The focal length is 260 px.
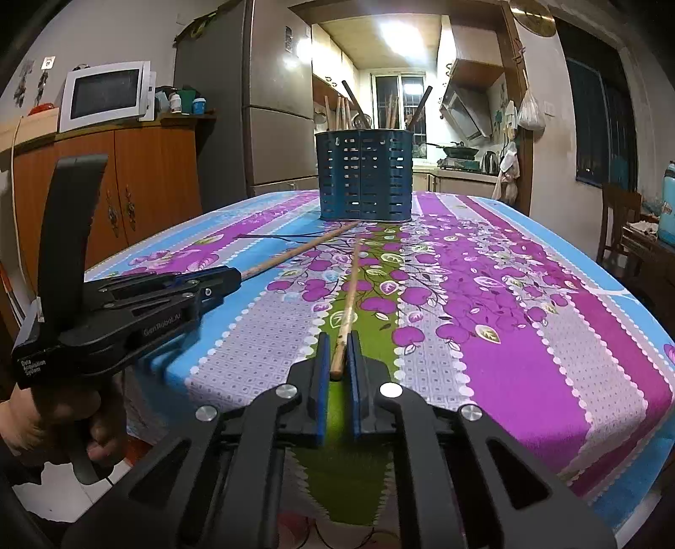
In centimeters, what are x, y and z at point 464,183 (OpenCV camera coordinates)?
(85.5, -64.9, 152.8)

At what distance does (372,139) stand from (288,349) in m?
0.312

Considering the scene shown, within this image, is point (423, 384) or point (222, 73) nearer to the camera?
point (423, 384)

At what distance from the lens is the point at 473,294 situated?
0.587 ft

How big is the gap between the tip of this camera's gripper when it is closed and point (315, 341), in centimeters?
1.9

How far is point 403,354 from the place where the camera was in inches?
5.04

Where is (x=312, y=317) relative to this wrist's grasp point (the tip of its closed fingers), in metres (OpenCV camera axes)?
(-0.018, -0.012, 0.034)

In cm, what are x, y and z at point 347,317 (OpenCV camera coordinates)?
(0.6, 2.4, 16.1)

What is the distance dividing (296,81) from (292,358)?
56.74 inches

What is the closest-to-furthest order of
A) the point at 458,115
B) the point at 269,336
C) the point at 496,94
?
the point at 269,336 < the point at 496,94 < the point at 458,115

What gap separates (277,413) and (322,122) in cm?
341.5

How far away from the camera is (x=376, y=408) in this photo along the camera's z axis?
0.238 ft

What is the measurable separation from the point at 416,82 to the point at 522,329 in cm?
402.3

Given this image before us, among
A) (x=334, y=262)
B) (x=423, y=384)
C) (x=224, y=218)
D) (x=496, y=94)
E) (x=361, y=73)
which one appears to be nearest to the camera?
(x=423, y=384)

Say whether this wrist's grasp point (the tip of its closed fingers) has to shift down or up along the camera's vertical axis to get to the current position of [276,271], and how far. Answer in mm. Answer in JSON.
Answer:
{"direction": "up", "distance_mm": 44}

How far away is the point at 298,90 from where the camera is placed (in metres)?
1.100

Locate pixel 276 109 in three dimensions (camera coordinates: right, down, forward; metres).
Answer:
(-0.290, -0.785, 0.987)

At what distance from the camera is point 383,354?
0.424 ft

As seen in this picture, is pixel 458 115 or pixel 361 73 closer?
pixel 458 115

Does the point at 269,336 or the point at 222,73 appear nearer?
the point at 269,336

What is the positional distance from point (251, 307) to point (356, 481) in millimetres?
131

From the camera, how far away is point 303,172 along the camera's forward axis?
1311 mm

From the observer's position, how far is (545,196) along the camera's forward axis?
113.5 centimetres

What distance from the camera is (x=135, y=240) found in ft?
2.363

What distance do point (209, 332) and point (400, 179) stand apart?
1.045 ft

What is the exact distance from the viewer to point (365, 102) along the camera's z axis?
3.074 meters

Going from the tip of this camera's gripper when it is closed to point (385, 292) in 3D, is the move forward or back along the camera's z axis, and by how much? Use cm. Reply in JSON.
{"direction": "forward", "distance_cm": 6.0}
